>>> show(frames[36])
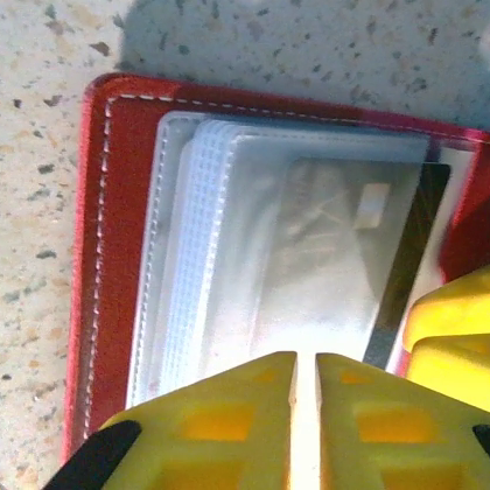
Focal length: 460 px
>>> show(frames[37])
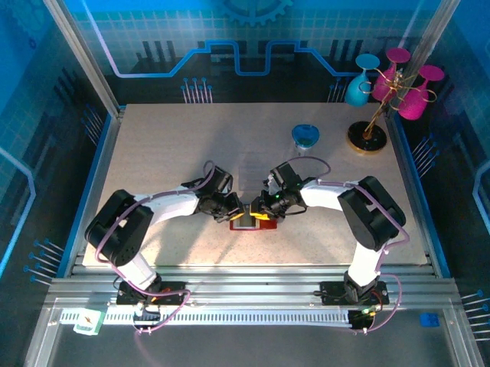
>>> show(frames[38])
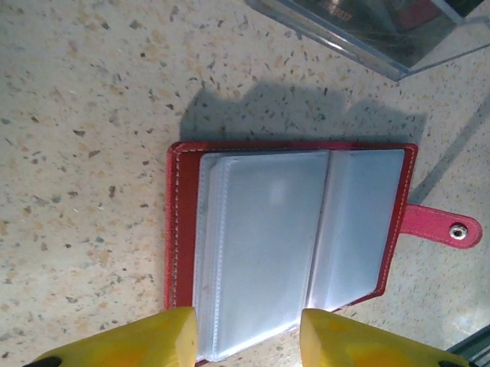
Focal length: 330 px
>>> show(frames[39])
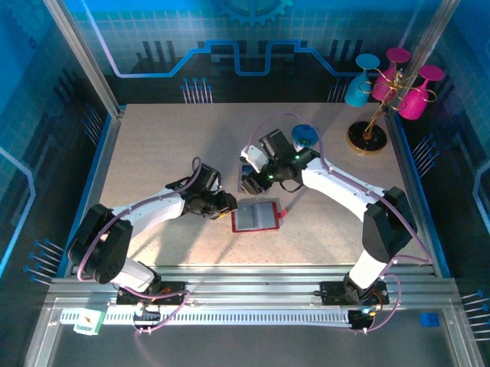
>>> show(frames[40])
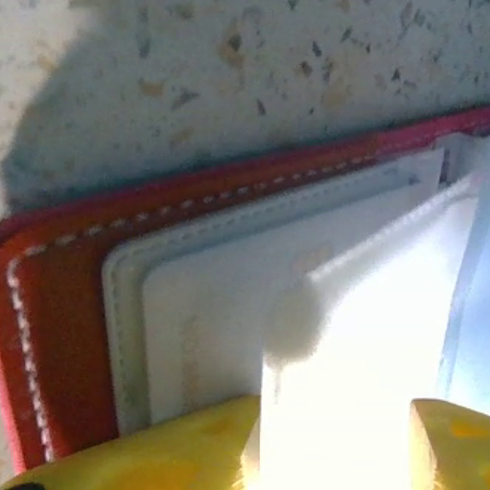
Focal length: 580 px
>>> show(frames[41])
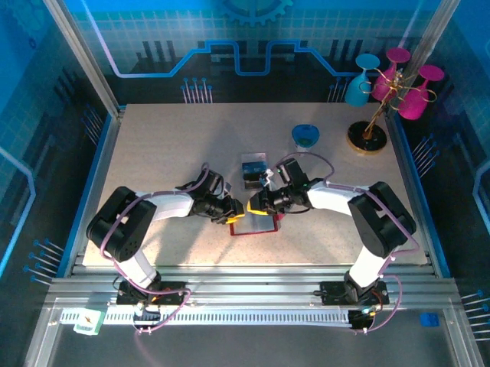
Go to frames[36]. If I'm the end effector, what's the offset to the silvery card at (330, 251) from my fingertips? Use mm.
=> 5 millimetres right, then 19 millimetres up, then 18 millimetres forward
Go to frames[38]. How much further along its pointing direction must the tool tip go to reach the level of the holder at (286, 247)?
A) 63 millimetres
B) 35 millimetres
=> A) 63 millimetres
